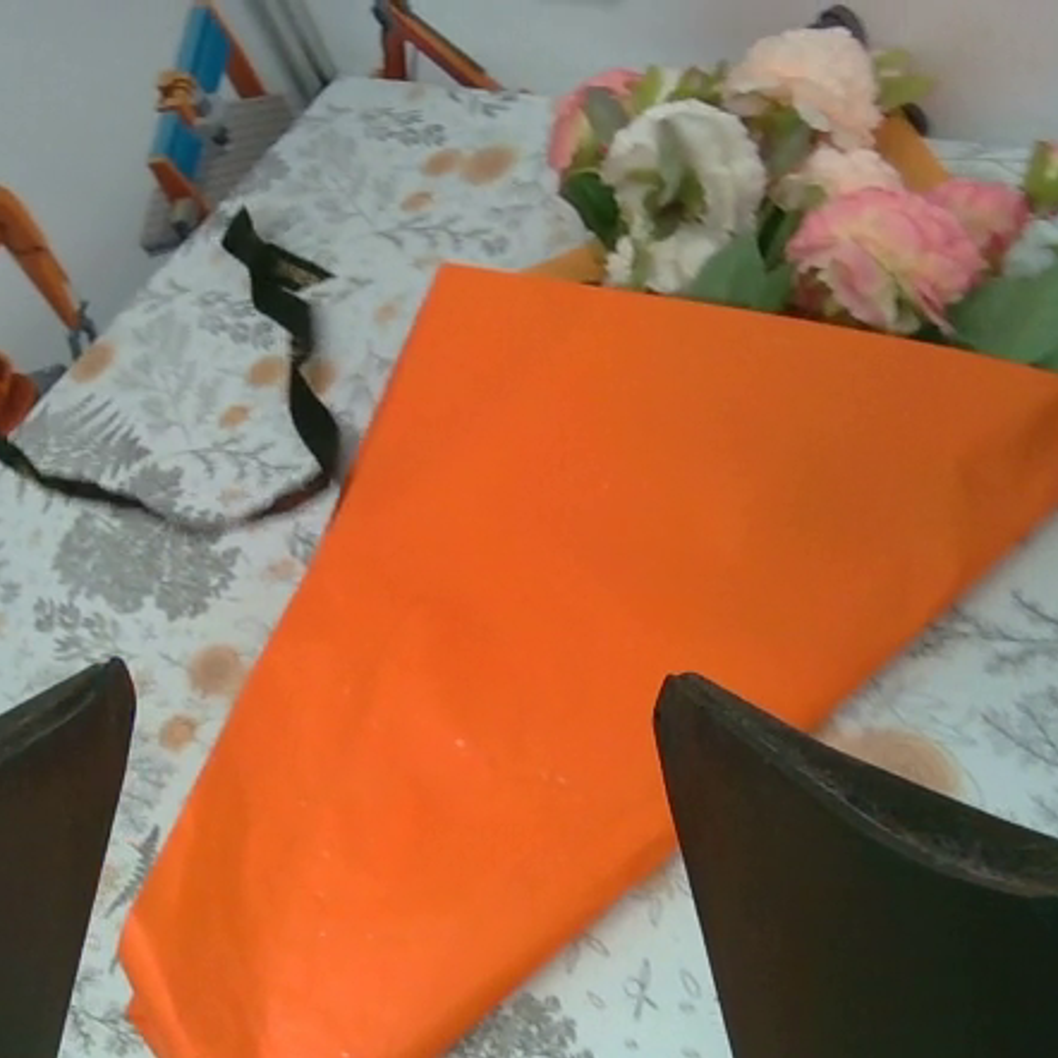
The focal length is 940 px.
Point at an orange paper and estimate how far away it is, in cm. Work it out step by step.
Position in the image: (618, 489)
Edges: (122, 955), (819, 326)
Size in the image = √((819 − 122)² + (955 − 326)²) = 939 px
True size ≈ 38.3 cm
Distance = focal length × true size ÷ size in the image = 940 × 38.3 ÷ 939 = 38.3 cm
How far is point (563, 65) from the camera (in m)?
0.651
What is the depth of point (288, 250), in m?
0.694
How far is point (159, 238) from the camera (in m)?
0.817
